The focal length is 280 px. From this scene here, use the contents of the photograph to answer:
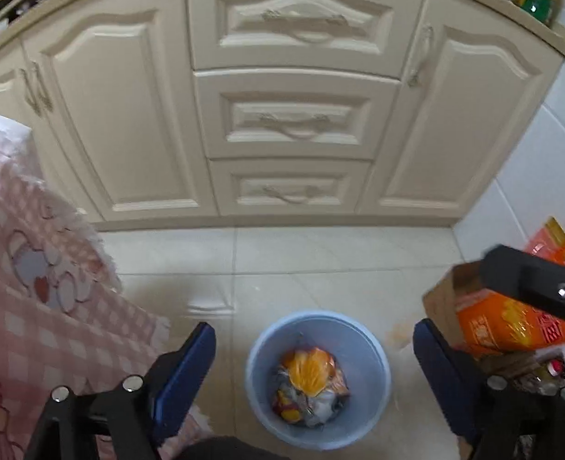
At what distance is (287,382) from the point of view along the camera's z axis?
0.585 m

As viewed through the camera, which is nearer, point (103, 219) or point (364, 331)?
point (364, 331)

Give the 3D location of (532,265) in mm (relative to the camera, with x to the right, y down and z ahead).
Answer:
(85, 11, 69)

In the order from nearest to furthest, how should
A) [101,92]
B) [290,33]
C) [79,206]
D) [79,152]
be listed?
[290,33] < [101,92] < [79,152] < [79,206]

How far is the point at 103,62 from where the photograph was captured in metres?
0.407

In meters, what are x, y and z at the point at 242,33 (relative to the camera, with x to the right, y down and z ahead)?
(-0.080, -0.344, 0.410)

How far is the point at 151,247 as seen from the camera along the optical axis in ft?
2.835

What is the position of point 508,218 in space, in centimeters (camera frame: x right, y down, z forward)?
(64.3, -4.6, 62.3)

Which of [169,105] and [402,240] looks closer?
[169,105]

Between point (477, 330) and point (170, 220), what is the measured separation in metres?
0.937

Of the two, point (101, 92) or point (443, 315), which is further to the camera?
point (443, 315)

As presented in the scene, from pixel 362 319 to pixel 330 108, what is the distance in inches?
21.98

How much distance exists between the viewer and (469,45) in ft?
1.251

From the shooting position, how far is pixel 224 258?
2.784ft

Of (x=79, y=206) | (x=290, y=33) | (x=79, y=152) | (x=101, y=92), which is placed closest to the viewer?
(x=290, y=33)

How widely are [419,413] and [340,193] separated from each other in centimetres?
65.4

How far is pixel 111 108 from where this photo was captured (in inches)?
19.76

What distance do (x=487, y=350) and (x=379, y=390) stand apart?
1.168ft

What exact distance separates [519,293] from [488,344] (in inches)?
26.28

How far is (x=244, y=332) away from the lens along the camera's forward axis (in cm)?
72.0

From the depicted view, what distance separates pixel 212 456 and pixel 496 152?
0.880 meters

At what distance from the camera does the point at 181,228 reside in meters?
0.898

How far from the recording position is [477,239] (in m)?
0.775
